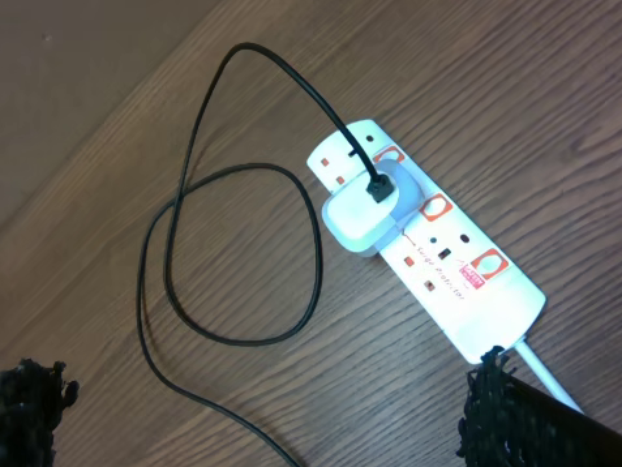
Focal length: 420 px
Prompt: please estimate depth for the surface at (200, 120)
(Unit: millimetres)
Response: 457

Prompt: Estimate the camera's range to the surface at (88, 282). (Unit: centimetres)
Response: 47

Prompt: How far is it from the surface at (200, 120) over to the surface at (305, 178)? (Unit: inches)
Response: 6

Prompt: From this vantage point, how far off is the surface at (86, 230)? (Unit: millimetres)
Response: 490

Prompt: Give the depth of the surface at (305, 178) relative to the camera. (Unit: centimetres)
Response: 40

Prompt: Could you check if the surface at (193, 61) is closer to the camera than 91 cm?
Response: yep

